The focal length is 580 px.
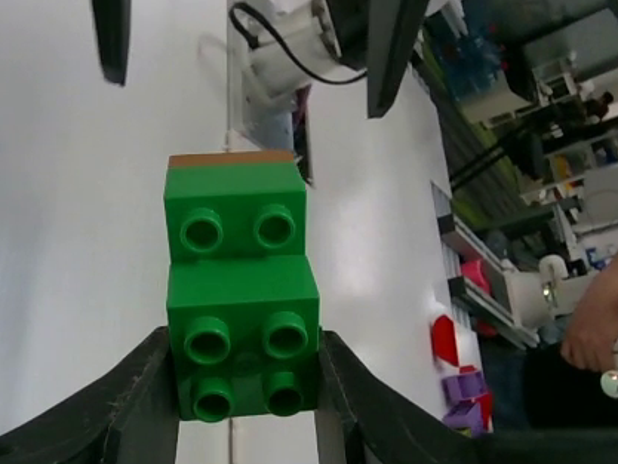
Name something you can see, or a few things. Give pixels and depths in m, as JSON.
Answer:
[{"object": "reddish-brown brick", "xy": [230, 156], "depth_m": 0.150}]

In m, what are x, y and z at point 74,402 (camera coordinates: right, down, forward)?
(-0.040, 0.029, 0.094)

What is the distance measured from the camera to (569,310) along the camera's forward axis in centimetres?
110.8

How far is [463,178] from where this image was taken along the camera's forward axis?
3.64 meters

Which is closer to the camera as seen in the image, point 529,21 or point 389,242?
point 389,242

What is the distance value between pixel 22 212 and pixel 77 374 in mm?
91

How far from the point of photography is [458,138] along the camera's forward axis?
14.146ft

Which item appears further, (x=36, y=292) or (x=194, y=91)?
(x=194, y=91)

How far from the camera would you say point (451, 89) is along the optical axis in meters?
4.59

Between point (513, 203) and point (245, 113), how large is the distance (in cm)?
430.8

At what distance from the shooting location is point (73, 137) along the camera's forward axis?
1.143 ft

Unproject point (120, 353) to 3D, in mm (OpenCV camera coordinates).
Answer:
(-110, 71, 328)

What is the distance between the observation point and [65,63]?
36.3 centimetres

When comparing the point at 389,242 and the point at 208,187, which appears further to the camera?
the point at 389,242

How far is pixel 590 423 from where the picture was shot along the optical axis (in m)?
0.96

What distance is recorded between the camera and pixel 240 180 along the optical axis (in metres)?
0.14

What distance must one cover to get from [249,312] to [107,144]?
11.33 inches
